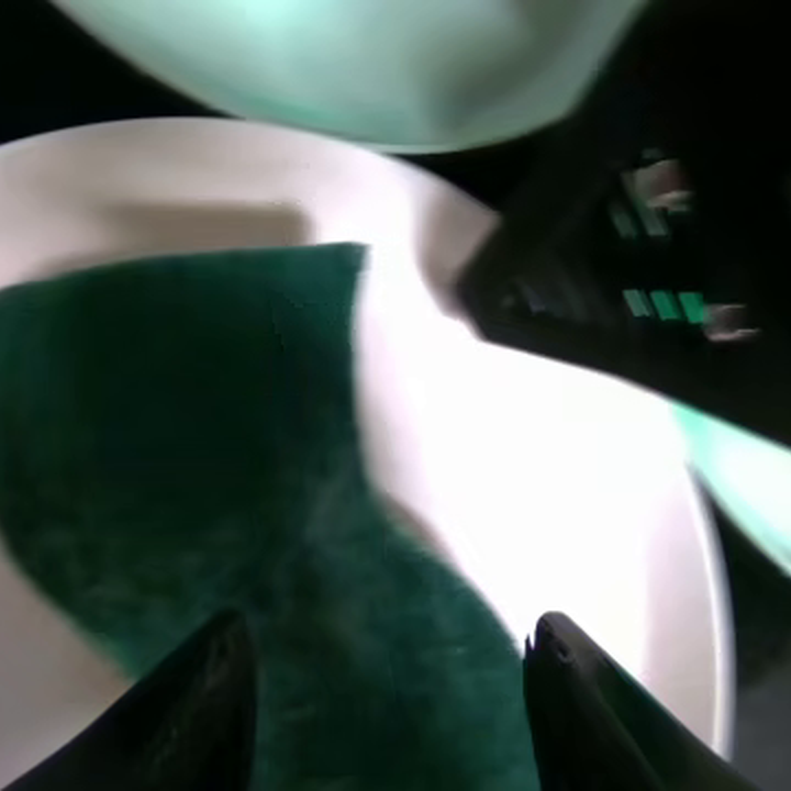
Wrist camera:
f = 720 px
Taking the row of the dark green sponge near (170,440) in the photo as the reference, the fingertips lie below it.
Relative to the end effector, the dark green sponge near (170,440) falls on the left.
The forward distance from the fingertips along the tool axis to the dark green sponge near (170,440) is 3.7cm.
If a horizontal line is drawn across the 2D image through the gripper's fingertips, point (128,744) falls below it.
